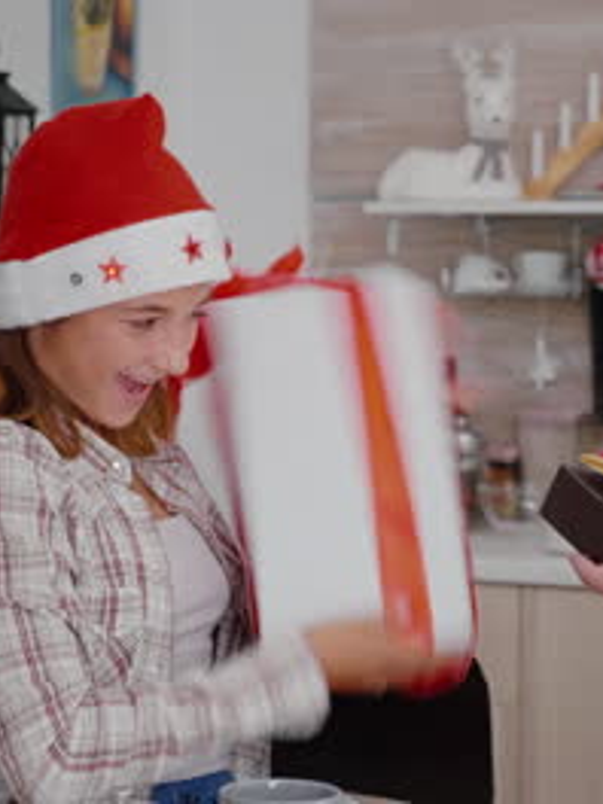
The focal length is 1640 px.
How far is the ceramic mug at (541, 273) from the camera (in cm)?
358.4
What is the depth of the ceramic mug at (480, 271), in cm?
361.9
